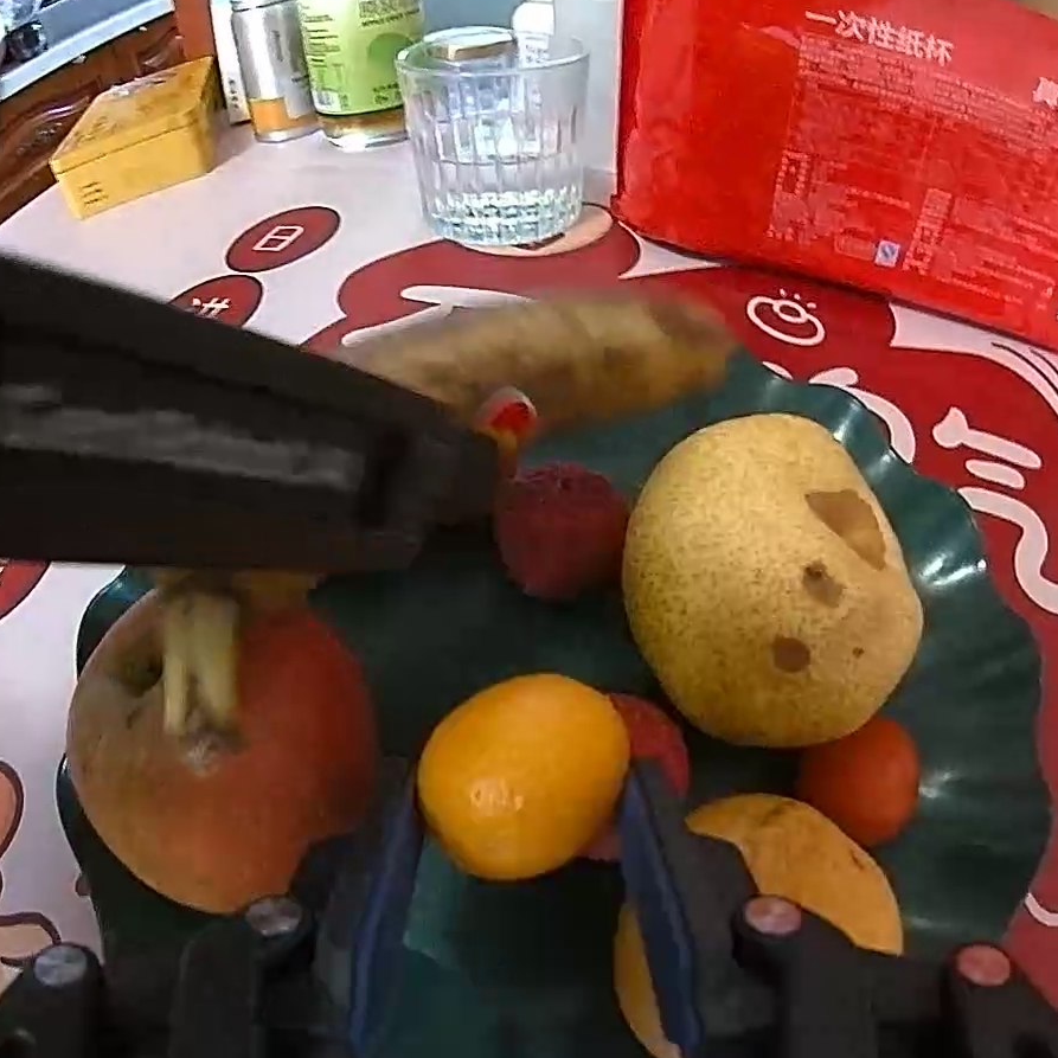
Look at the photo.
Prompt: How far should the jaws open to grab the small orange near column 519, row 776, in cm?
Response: Roughly 3.6 centimetres.

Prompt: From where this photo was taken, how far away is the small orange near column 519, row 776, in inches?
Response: The small orange near column 519, row 776 sits about 4.3 inches away.

